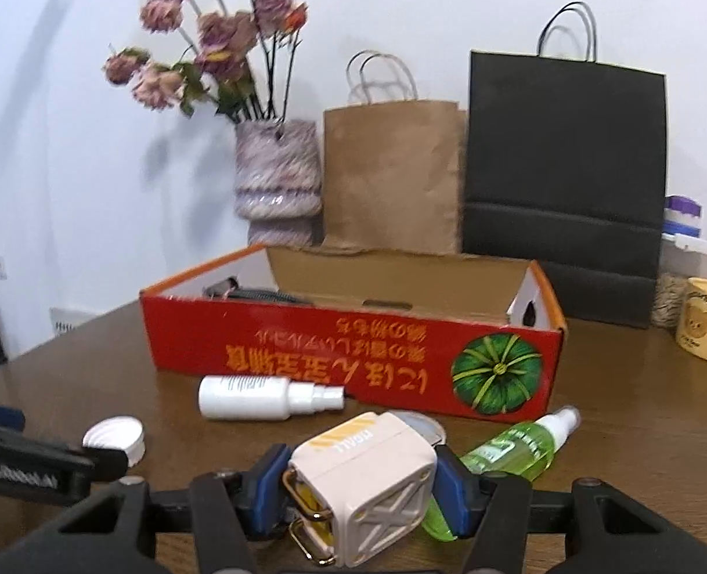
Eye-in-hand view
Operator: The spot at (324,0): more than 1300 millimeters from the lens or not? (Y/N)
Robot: N.
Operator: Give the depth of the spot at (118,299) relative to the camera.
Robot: Somewhere near 965 millimeters.
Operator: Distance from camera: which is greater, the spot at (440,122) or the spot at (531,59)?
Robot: That would be the spot at (440,122).
